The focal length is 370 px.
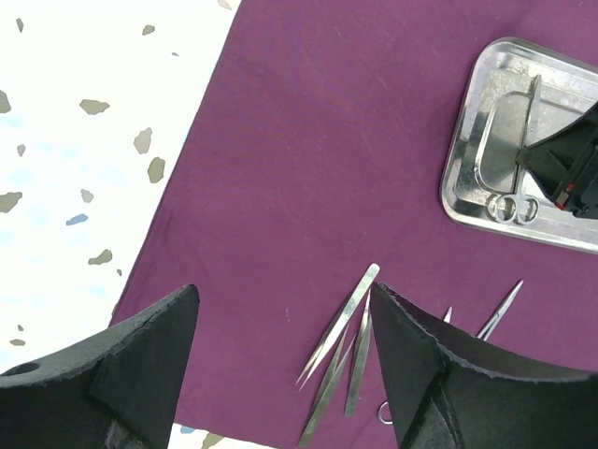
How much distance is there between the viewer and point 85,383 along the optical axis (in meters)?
0.069

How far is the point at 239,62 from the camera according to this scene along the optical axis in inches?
10.65

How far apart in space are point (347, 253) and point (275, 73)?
15.8 centimetres

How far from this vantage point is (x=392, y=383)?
0.114m

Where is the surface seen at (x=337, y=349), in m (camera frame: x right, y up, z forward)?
(0.030, -0.113, 0.338)

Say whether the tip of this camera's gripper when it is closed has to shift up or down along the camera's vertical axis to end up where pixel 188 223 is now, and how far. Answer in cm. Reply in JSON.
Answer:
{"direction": "up", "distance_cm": 2.8}

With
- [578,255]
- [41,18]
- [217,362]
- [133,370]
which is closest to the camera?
[133,370]

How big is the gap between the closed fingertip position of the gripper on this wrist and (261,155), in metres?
0.164

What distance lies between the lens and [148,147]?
0.269 metres

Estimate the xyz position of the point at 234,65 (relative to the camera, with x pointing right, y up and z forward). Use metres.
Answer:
(-0.053, 0.121, 0.270)

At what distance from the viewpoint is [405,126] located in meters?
0.308

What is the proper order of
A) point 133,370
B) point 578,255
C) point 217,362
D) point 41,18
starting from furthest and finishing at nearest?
1. point 578,255
2. point 217,362
3. point 41,18
4. point 133,370

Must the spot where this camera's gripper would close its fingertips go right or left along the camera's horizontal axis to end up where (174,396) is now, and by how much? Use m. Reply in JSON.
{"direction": "left", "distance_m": 0.034}

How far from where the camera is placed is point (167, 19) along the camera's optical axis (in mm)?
255

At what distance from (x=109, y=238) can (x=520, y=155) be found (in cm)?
35.9

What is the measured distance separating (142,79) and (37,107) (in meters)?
0.073

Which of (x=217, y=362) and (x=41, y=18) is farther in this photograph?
(x=217, y=362)

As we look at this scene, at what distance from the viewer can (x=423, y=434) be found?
88mm

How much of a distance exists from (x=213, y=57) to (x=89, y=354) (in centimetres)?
24.2

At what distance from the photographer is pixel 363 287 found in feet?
1.085

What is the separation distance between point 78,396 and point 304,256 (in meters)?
0.250

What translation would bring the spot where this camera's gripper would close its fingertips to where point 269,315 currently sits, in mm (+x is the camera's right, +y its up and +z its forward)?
(-23, -52, 168)

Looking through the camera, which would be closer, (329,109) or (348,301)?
(329,109)

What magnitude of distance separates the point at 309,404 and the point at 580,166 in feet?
0.978

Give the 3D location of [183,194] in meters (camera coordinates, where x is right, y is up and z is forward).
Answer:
(-0.094, 0.026, 0.281)

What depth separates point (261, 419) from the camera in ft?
1.100

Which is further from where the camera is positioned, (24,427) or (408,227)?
(408,227)
